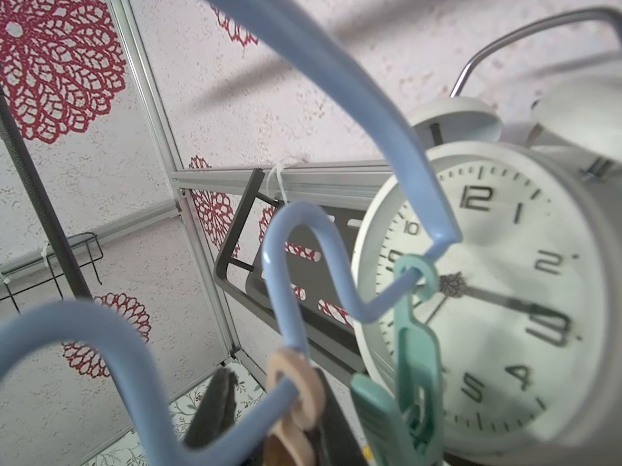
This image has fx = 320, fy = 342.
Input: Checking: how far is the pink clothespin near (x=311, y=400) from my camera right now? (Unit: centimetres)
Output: 7.9 cm
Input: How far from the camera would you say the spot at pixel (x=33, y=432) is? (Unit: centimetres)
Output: 59.4 cm
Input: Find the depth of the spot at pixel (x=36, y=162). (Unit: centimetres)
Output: 52.9 cm
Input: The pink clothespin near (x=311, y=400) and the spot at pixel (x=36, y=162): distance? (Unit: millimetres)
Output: 705 mm
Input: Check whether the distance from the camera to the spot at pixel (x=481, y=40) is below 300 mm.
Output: Yep
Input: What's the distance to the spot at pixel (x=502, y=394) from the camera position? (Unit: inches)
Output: 4.4 in
